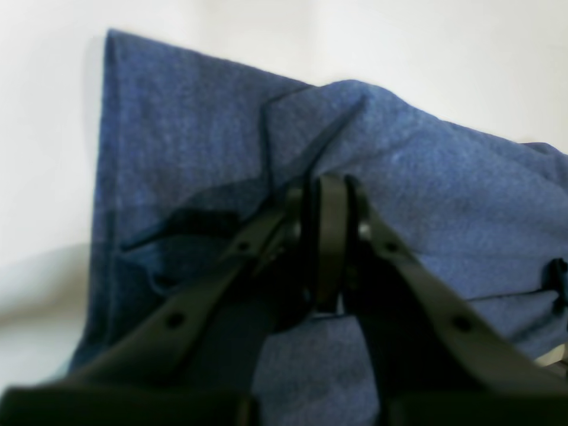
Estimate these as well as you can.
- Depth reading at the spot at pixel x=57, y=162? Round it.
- ~11 cm.
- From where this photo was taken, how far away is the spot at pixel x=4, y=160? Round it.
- ~10 cm.
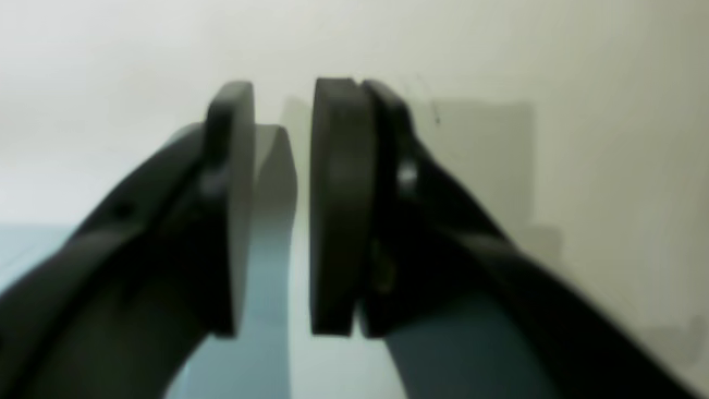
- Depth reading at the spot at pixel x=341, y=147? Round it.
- ~9 cm.
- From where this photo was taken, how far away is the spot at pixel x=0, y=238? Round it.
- ~12 cm.
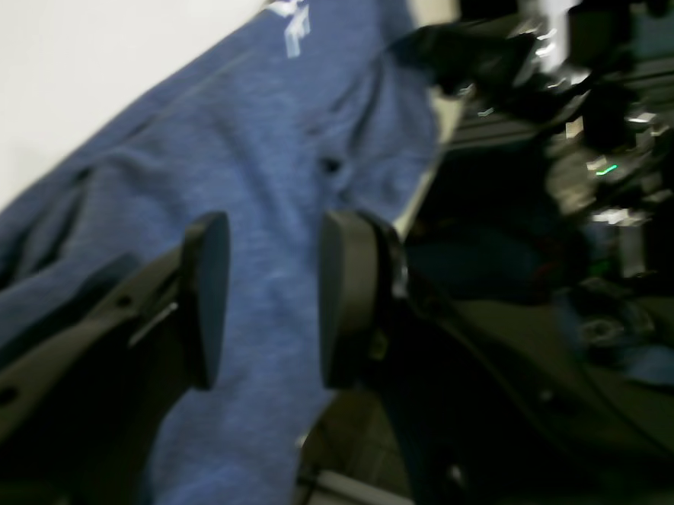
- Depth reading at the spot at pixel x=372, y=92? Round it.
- ~31 cm.
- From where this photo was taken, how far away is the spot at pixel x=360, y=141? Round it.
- ~29 cm.
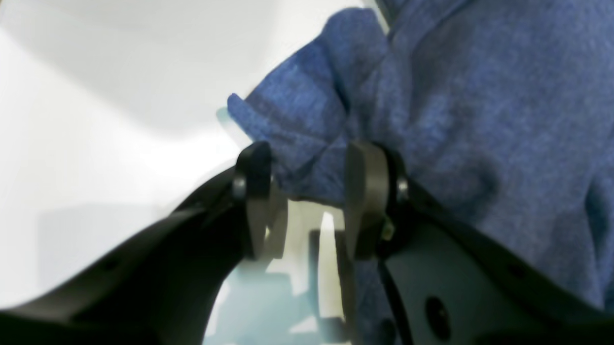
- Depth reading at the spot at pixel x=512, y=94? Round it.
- ~11 cm.
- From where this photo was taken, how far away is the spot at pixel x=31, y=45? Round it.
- ~13 cm.
